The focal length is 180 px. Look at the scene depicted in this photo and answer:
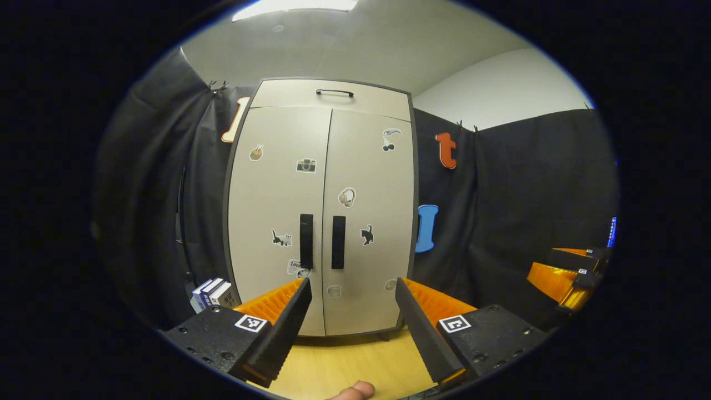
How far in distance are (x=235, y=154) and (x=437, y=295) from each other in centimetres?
50.9

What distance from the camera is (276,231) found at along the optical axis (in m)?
0.391

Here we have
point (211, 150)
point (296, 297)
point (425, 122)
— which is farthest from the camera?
point (425, 122)

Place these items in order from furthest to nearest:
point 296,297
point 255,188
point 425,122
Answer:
point 425,122 > point 255,188 > point 296,297

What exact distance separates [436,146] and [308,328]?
3.587ft

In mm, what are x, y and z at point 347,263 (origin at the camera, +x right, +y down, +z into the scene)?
(-19, 174, 423)

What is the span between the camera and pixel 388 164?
0.450m

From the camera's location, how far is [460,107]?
4.092 ft

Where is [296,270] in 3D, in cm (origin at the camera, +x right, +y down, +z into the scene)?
(-14.7, 19.4, 39.9)

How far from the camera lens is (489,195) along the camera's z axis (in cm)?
83.5

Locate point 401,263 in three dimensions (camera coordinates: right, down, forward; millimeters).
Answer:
(128, 189, 446)

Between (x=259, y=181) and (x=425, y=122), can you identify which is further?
(x=425, y=122)

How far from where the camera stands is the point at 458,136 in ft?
2.982

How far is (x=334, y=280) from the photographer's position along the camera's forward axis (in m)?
0.417

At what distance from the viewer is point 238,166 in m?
0.371

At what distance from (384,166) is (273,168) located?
0.920ft

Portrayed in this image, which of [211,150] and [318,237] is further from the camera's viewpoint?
[211,150]

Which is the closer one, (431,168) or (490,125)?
(431,168)

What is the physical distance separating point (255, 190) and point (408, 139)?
442mm

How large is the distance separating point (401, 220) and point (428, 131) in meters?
0.708

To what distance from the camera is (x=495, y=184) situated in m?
0.802

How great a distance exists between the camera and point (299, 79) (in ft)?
1.367

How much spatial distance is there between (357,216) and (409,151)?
0.825ft
